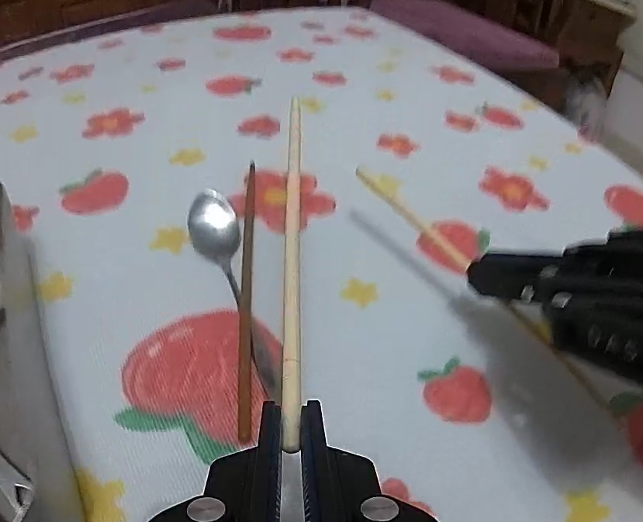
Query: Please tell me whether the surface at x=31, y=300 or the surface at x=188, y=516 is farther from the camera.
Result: The surface at x=31, y=300.
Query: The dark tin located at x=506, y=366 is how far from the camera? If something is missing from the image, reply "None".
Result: None
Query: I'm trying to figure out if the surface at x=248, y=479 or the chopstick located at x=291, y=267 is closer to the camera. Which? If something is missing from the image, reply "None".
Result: The surface at x=248, y=479.
